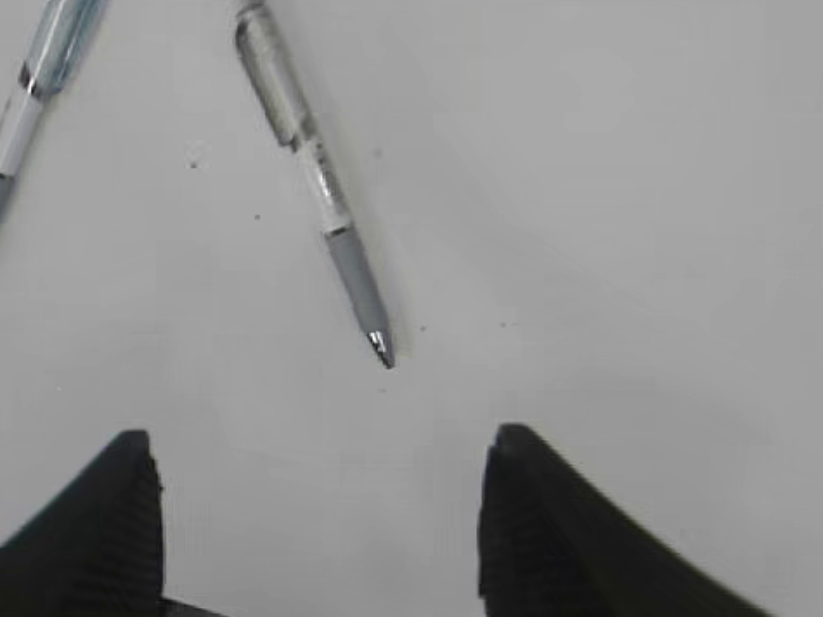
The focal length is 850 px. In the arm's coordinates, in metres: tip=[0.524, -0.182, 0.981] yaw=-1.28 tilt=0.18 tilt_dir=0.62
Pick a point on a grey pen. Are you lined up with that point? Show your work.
Grey pen: pixel (259, 42)
Where the gripper would land: (337, 210)
Offset right in the picture ≈ -0.027 m
Offset up in the picture ≈ 0.058 m
Picture right, in the arm's axes = (cos(yaw), sin(yaw)) = (cos(-1.28), sin(-1.28)) = (0.287, -0.958)
Picture up, in the arm's axes = (-sin(yaw), cos(yaw)) = (0.958, 0.287)
Move = offset right × picture right + offset up × picture up = -0.027 × (0.287, -0.958) + 0.058 × (0.958, 0.287) = (0.048, 0.043) m
Goal = tip + move = (0.524, -0.182) + (0.048, 0.043) = (0.572, -0.139) m
Distance to move = √(0.048² + 0.043²) = 0.064 m
Lined up (within 0.02 m)? 0.064 ≥ 0.02, so no
